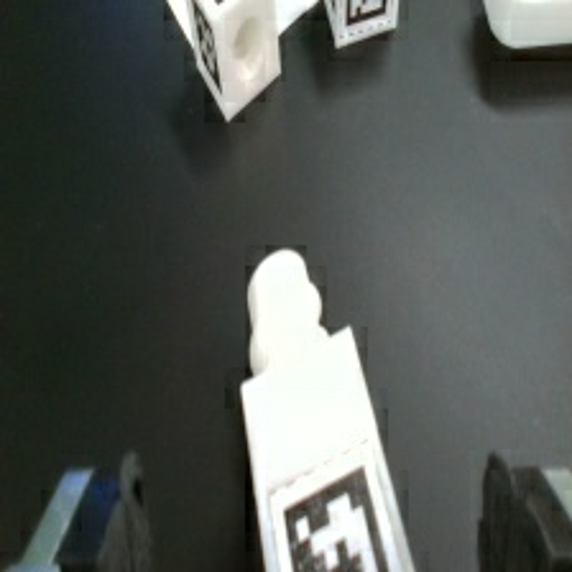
If I'm looking through this camera, how far away is the point at (269, 529) in cm?
Around 9.0 cm
Give me the depth of the point at (24, 241). (Unit: cm)
Around 17.1 cm
Need depth of the point at (8, 443) from the camera. (Unit: cm)
Around 13.8 cm
what depth is the point at (305, 172) at
(Unit: cm)
Around 16.8 cm
Depth-wise, which is further back, the point at (256, 182) or the point at (346, 527)?
The point at (256, 182)
how far away is the point at (402, 499) from the camera in this shot
(Unit: cm)
Around 11.9 cm
Between the point at (24, 241) and the point at (269, 529), how far is it in cm?
Around 14.0 cm
